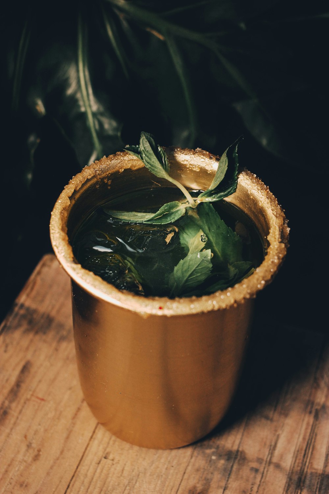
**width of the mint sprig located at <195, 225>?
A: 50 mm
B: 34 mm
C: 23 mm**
A

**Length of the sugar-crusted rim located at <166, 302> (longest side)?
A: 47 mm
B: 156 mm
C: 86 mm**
C

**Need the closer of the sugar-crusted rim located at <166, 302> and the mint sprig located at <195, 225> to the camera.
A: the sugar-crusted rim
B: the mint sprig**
A

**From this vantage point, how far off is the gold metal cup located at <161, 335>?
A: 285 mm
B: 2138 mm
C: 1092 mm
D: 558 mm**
A

